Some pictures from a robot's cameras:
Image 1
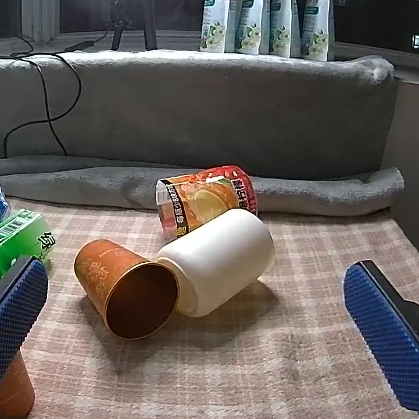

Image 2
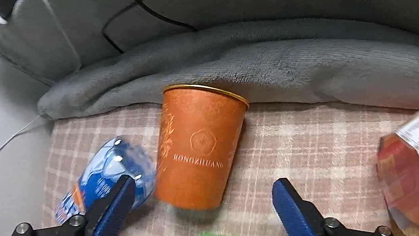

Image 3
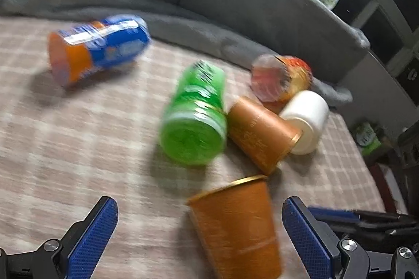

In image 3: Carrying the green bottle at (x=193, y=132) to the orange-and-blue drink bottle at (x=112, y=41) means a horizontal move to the left in the frame.
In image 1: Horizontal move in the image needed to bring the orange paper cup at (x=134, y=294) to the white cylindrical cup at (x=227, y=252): right.
